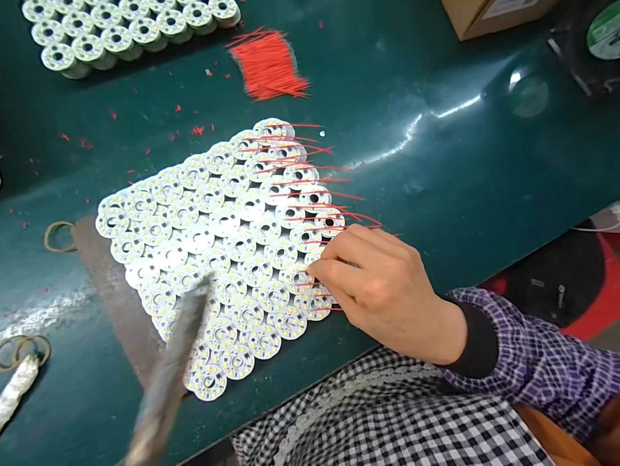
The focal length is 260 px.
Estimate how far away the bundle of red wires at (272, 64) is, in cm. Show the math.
Opposite edges: (259, 28), (289, 95)
Physical span ~ 9.1 cm
Span in the image = sqrt((289 - 259)**2 + (95 - 28)**2) = 73 px
Distance from the camera = focal length * physical span / span in the image = 260 * 9.1 / 73 = 32.4 cm
